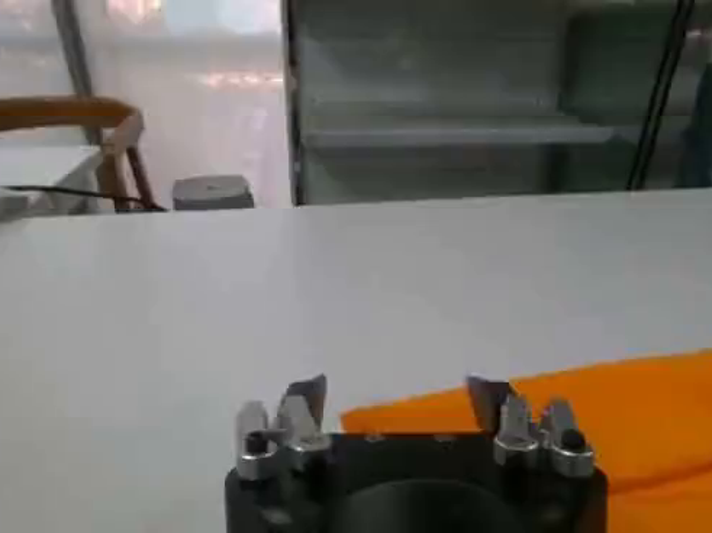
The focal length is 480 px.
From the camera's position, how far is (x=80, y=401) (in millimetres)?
302

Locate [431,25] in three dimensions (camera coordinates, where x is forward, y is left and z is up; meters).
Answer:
(1.499, -0.238, 0.758)

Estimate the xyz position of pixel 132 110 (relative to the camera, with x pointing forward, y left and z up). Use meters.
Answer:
(1.473, 0.677, 0.473)

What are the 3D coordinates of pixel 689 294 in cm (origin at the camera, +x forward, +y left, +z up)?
(41.7, -30.0, -2.5)

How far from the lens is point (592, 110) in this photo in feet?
5.005

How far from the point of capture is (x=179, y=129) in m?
1.750

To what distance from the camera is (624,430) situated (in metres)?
0.274

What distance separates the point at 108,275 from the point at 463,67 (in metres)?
1.429

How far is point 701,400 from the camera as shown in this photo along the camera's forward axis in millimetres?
294

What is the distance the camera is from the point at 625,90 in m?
1.556

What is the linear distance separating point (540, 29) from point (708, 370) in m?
1.535

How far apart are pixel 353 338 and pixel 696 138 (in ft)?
4.605

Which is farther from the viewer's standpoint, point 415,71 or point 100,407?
point 415,71

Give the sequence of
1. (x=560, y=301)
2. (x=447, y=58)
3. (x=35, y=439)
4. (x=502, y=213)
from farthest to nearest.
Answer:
(x=447, y=58) > (x=502, y=213) > (x=560, y=301) > (x=35, y=439)

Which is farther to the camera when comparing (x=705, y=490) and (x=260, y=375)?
(x=260, y=375)

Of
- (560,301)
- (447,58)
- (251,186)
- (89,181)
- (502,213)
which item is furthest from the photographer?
(251,186)

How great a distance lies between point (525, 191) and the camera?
5.763 ft

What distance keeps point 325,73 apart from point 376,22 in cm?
21.8

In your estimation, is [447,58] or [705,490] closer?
[705,490]

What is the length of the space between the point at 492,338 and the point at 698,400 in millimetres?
136

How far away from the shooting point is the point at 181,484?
0.813 ft

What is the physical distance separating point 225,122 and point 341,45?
0.516 meters

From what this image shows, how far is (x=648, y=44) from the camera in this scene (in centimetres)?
151.9
